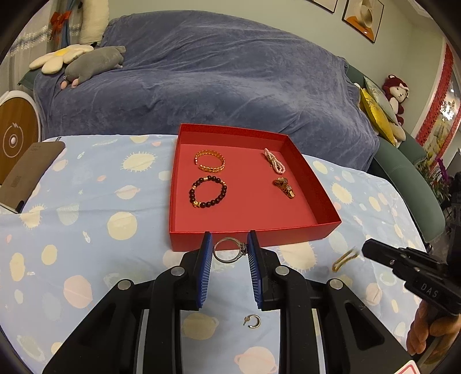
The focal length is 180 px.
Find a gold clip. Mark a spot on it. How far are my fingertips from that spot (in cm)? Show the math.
Where the fingertips would meet: at (231, 239), depth ≈ 13.1 cm
Gold clip: at (284, 186), depth ≈ 31.6 cm
Ahead = object depth − fingertip depth = 31.6 − 13.1 = 18.5 cm
Right of the fingertips ≈ 9.7 cm
Down from the fingertips ≈ -4.7 cm
Total distance = √(ahead² + right² + down²) = √(18.5² + 9.7² + (-4.7)²) = 21.4 cm
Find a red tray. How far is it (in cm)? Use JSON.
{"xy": [249, 201], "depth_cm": 29.0}
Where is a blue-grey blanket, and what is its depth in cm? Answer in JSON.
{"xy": [216, 74], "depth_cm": 84.2}
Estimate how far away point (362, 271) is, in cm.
23.4
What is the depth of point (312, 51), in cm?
98.6
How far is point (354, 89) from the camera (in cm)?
105.8
